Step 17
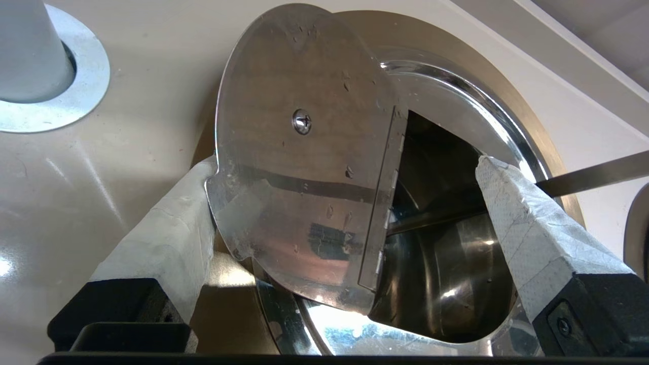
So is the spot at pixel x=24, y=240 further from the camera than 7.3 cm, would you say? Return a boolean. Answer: True
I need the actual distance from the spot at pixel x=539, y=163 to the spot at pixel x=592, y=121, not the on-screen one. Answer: 13.5 cm
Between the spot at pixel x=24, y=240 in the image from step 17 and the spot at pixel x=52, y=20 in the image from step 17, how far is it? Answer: 9.4 cm
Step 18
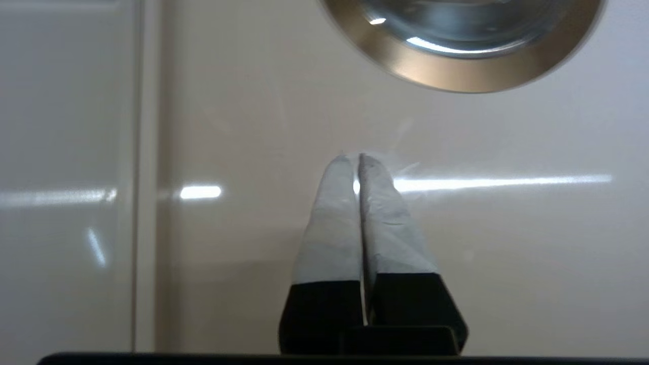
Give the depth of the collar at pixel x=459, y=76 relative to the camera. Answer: 32.3 cm
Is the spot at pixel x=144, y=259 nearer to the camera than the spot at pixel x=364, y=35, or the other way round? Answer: The spot at pixel x=144, y=259
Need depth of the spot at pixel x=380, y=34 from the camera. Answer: 32.0 cm
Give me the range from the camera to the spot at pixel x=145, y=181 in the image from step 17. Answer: 14.2 cm
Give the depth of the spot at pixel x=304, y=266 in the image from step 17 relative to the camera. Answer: 14.9 cm
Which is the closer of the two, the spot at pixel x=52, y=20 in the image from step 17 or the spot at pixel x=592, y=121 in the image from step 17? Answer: The spot at pixel x=52, y=20 in the image from step 17
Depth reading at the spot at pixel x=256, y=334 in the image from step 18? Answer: 28.6 cm
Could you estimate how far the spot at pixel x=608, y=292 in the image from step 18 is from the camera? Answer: 29.8 cm
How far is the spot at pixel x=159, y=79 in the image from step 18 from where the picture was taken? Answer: 30.2 cm
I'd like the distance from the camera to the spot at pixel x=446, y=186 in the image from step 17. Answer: 22.1 cm
